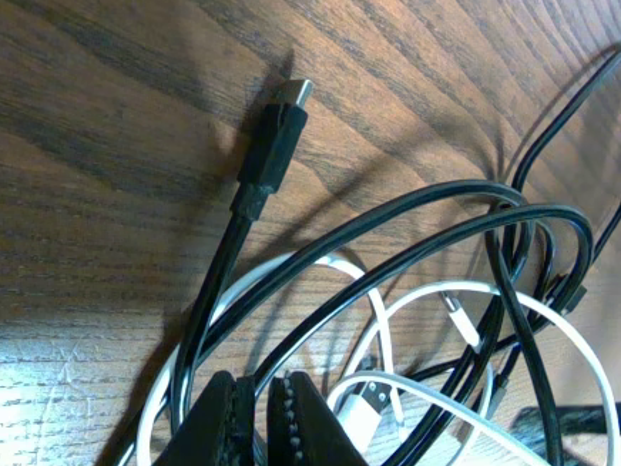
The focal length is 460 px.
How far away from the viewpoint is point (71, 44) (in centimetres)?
7.1

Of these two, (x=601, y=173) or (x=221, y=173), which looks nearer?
(x=221, y=173)

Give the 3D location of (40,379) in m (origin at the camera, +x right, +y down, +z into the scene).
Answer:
(-0.053, 0.029, 0.086)

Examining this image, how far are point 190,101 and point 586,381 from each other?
519mm

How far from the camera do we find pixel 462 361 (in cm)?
20.6

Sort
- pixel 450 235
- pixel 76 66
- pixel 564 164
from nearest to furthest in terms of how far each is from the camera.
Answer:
pixel 76 66 < pixel 450 235 < pixel 564 164

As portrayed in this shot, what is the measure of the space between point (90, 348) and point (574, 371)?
0.448m

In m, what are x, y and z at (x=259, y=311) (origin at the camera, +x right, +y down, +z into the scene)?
(-0.014, 0.021, 0.124)

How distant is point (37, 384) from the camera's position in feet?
0.282

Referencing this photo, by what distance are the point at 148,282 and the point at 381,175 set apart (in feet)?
0.247

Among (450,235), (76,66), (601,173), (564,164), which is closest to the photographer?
(76,66)

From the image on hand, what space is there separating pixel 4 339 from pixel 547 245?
9.91 inches

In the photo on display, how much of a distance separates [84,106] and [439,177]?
0.393 ft

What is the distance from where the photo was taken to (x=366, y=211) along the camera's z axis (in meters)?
0.132

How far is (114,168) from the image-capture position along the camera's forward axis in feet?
0.272

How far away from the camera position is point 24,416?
0.086m

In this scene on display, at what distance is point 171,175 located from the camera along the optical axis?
92 mm

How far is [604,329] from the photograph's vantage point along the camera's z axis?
0.456 metres

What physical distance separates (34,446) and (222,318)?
0.048 meters

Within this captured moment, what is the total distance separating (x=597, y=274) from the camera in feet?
1.185

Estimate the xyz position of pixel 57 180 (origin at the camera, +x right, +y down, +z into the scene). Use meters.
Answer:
(-0.044, -0.009, 0.076)

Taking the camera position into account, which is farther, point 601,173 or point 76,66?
point 601,173
